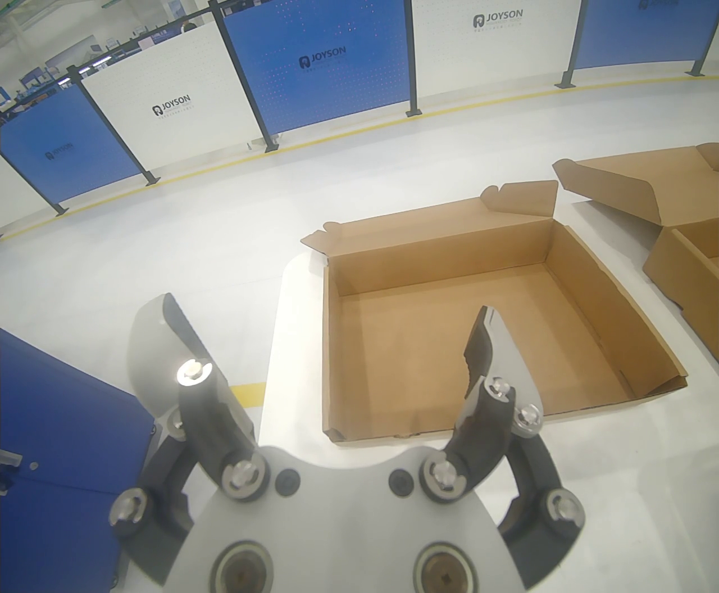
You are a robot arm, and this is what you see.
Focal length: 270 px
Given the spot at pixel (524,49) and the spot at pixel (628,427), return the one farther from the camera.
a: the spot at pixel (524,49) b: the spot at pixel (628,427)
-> a
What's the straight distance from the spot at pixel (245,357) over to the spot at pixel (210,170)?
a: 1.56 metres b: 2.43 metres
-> b
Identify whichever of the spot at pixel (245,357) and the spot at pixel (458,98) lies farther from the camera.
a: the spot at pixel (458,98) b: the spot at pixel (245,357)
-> a
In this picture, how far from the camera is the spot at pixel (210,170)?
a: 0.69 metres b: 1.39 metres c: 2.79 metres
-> c
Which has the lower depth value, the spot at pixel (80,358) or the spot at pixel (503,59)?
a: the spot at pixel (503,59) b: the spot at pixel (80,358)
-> b
